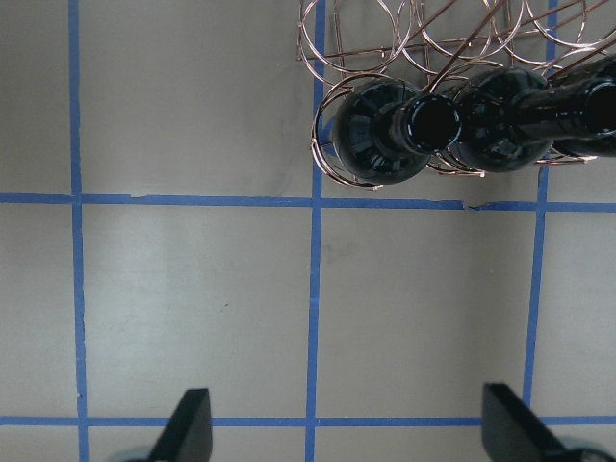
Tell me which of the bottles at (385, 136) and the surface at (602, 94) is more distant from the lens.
The bottles at (385, 136).
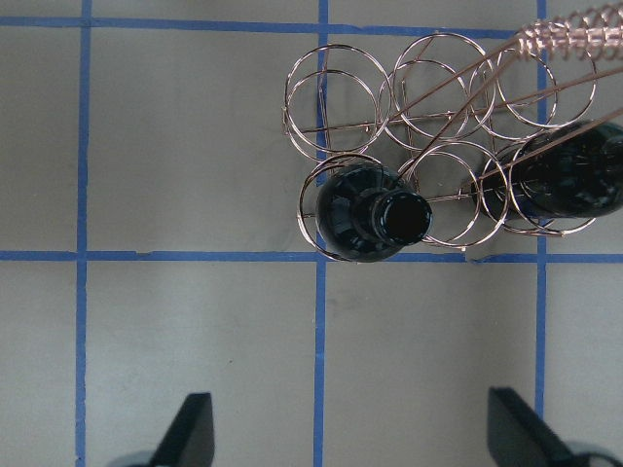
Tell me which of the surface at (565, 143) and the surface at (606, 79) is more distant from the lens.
The surface at (606, 79).
